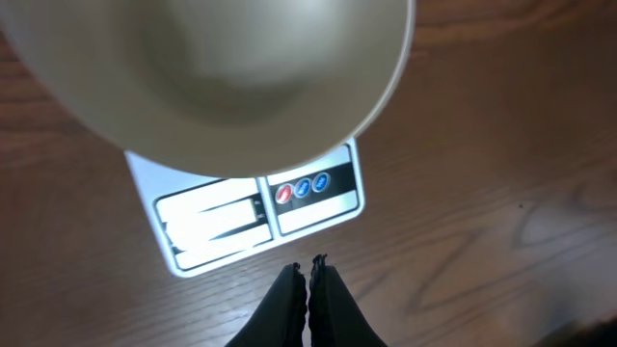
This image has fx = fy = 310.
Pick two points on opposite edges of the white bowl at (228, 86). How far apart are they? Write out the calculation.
Actual span ≈ 13.8 cm
Opposite edges: (49, 88), (393, 88)
Span in the image = 393 - 49 = 344 px
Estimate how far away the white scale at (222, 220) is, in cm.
22.2
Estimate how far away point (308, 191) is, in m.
0.233
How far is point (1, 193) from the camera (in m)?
0.188
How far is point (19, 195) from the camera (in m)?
0.191
